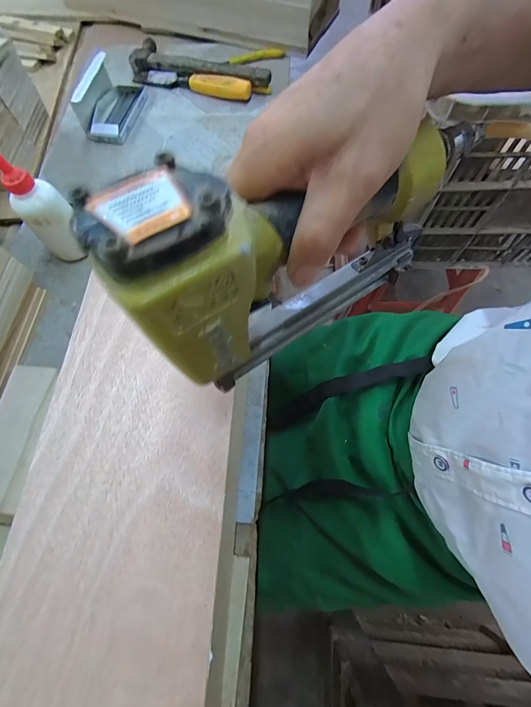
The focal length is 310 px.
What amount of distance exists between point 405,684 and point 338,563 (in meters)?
0.458

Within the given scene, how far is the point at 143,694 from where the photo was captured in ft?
0.648

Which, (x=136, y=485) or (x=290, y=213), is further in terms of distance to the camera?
(x=136, y=485)

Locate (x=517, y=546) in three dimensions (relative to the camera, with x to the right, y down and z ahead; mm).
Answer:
(150, 114, 183)

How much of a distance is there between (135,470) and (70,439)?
0.066 meters

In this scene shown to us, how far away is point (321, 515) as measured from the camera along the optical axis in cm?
35.4

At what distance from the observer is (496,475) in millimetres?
191

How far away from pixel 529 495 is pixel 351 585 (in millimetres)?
266

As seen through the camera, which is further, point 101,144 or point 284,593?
point 101,144

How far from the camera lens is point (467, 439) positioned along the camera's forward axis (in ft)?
0.722

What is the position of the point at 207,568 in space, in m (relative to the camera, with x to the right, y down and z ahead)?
(-0.042, 0.157, 0.224)

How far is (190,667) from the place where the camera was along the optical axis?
7.96 inches

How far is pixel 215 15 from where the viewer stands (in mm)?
566

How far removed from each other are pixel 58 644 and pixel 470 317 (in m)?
0.460

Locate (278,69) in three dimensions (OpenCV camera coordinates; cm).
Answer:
(2.3, -50.7, 55.0)

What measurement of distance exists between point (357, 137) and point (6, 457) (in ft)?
1.358

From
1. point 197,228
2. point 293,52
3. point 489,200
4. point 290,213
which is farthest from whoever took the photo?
point 293,52

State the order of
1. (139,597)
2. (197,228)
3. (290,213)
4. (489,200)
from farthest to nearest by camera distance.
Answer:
(489,200) → (139,597) → (290,213) → (197,228)

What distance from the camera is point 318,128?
12.4 cm

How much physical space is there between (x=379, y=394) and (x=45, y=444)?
1.113 ft

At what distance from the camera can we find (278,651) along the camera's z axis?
792 mm

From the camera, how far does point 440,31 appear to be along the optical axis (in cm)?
12.5

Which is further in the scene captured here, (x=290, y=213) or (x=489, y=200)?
(x=489, y=200)
